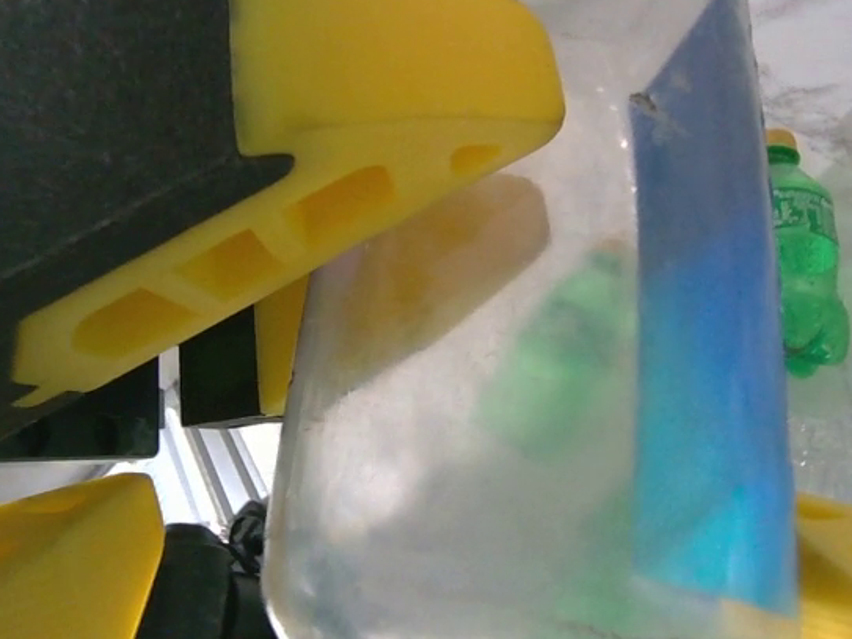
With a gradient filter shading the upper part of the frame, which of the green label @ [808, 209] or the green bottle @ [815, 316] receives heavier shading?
the green label
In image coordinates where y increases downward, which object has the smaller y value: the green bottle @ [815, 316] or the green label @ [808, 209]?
the green label
